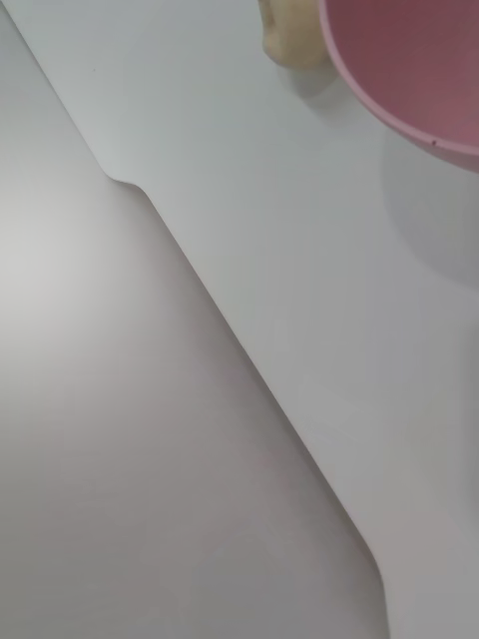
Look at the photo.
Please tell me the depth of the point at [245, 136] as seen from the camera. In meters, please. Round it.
The point at [245, 136] sits about 0.40 m away.
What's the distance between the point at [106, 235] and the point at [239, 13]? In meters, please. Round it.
Roughly 0.17 m.
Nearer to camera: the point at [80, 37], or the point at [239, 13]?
The point at [239, 13] is nearer the lens.
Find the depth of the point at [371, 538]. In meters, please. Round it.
0.33 m or so.
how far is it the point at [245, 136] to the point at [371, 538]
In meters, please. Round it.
Straight line: 0.26 m.
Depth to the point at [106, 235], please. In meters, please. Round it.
Looks like 0.44 m.
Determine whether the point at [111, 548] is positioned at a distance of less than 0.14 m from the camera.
no
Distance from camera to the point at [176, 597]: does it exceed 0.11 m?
yes
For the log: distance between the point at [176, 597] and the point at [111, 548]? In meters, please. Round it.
About 0.04 m apart.
